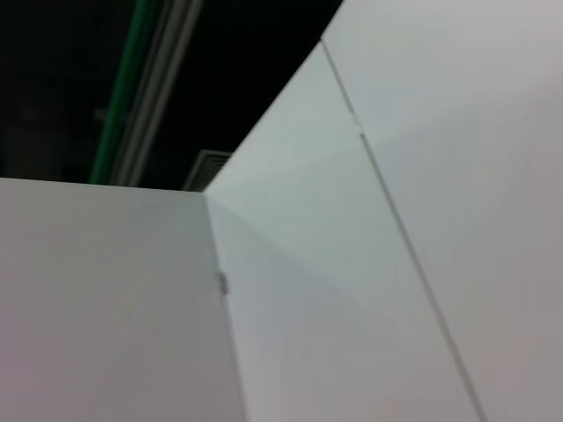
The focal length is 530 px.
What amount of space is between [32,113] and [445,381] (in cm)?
276.3

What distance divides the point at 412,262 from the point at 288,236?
0.820ft

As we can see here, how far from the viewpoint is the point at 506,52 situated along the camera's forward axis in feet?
1.798

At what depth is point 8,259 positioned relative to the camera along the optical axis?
2.686 feet

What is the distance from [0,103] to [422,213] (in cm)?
268.5

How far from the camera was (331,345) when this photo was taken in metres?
0.703

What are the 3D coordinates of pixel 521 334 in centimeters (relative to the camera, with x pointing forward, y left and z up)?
(49.2, -21.4, -11.1)

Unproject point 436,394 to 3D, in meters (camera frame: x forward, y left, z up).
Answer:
(0.558, -0.155, -0.188)

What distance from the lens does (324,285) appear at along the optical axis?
28.83 inches

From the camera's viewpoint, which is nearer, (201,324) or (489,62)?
(489,62)

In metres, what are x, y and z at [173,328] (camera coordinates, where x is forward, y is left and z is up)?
(0.865, 0.184, -0.186)

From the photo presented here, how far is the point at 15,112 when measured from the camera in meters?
2.753

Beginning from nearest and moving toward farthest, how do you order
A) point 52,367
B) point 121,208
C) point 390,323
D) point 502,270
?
point 502,270 < point 390,323 < point 52,367 < point 121,208

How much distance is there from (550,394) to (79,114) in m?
2.816

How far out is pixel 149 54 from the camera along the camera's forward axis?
2376mm

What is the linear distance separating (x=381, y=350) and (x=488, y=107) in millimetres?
298

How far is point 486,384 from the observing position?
0.511 m

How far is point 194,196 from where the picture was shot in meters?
1.048

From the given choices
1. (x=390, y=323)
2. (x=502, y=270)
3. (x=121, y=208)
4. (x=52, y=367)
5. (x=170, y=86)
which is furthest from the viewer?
(x=170, y=86)

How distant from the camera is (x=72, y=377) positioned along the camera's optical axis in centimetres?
75.6

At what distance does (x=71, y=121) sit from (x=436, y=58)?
262.4cm

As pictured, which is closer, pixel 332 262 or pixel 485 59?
pixel 485 59

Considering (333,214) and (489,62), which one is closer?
(489,62)
